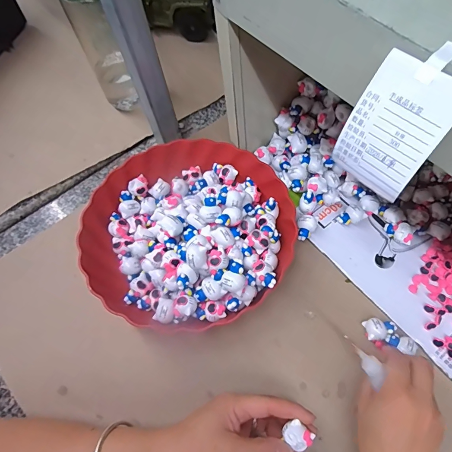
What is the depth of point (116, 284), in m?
0.368
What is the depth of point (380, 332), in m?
0.371
